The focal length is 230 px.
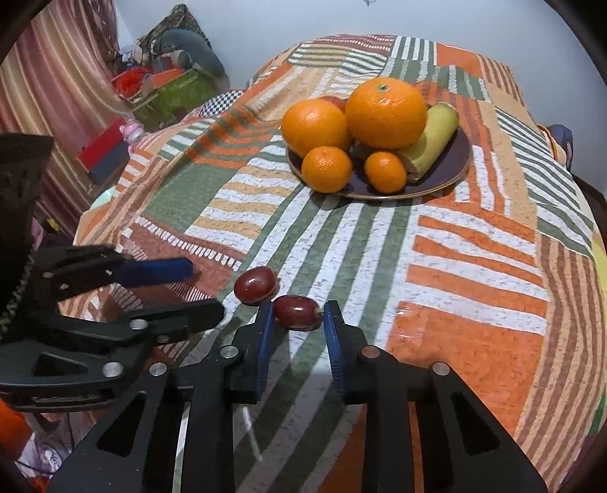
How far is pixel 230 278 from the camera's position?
0.531ft

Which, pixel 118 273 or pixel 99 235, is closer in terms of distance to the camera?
pixel 118 273

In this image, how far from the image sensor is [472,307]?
10.8 centimetres

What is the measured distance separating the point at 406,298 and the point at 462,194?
10.5 cm

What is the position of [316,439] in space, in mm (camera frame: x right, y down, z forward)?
(9, 86, 81)

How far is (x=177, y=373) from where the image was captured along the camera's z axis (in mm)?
66

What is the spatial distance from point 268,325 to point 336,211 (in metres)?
0.110

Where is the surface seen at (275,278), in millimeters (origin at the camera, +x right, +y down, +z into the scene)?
(-13, 17, 147)

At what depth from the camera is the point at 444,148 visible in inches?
7.04

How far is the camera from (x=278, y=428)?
88 mm

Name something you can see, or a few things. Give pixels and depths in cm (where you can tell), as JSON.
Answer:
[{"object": "dark plate", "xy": [452, 159], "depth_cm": 16.5}, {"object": "striped curtain", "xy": [49, 87]}, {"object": "yellow-green banana", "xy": [433, 140], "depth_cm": 15.8}]

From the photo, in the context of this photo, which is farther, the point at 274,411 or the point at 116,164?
the point at 116,164

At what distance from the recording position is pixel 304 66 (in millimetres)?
366

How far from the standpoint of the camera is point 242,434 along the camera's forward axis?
87 millimetres

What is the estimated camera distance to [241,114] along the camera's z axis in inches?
11.64

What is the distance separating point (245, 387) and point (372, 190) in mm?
160

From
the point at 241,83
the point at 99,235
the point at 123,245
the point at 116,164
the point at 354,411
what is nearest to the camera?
the point at 354,411

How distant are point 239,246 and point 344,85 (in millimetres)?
342
